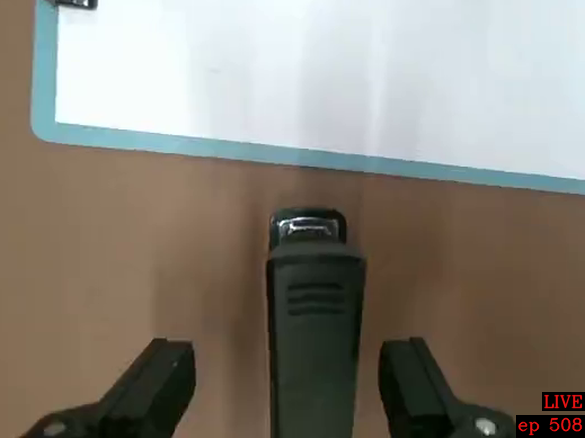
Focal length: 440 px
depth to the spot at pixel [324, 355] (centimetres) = 15
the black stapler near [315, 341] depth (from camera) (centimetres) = 15
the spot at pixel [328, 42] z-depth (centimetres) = 21
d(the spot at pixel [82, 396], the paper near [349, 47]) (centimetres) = 23
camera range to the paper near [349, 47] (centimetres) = 21
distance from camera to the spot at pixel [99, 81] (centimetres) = 21
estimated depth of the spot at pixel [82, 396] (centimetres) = 24
